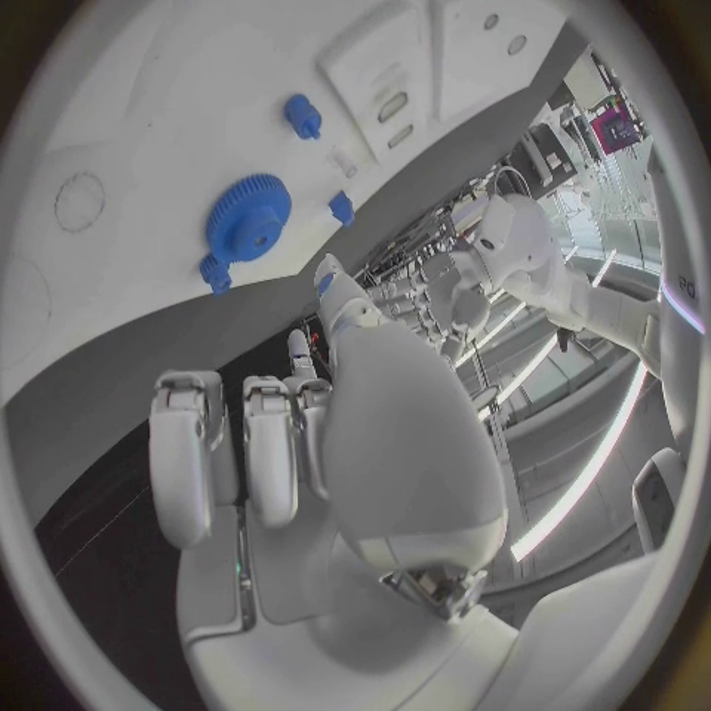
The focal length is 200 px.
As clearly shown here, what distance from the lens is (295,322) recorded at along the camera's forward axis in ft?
2.173

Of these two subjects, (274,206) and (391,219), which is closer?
(274,206)

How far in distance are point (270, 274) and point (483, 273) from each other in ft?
0.890

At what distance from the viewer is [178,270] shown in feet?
0.334

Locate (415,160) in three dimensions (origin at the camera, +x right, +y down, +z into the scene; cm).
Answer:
(8.1, -19.1, 19.2)

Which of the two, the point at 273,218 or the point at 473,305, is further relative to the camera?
the point at 473,305

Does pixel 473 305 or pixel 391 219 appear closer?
pixel 473 305

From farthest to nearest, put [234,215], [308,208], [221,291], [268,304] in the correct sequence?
[268,304]
[308,208]
[221,291]
[234,215]

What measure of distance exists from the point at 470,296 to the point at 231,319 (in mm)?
322

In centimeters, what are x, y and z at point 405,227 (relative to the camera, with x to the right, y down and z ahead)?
(15.5, -28.4, 49.9)

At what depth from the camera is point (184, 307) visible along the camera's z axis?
0.144 m

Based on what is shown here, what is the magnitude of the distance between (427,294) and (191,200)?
268 millimetres

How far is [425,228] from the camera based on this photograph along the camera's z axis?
1.770 feet

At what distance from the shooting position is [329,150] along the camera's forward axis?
0.110m

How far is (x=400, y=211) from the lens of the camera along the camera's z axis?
344mm

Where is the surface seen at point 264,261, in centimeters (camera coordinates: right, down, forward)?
(-8.7, -7.7, 18.5)

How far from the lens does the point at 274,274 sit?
0.754ft

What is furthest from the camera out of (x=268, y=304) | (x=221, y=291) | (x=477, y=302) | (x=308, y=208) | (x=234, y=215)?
(x=268, y=304)

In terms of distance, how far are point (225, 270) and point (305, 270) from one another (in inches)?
7.77

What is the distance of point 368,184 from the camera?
0.182 meters

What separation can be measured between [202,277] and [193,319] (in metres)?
0.068

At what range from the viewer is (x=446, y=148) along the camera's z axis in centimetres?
19.8

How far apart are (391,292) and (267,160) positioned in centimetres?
22.3
